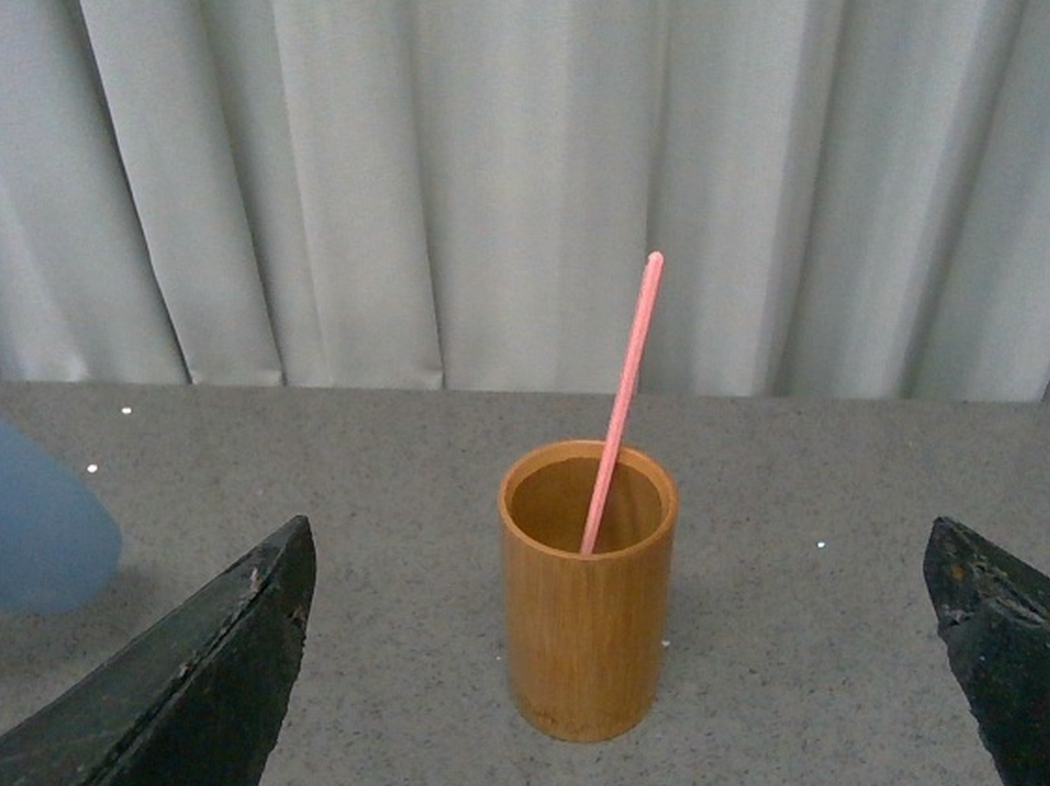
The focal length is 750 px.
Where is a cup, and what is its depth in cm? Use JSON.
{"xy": [583, 613], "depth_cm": 32.3}
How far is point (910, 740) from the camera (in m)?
0.371
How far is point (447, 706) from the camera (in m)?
0.388
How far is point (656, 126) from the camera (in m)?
0.559
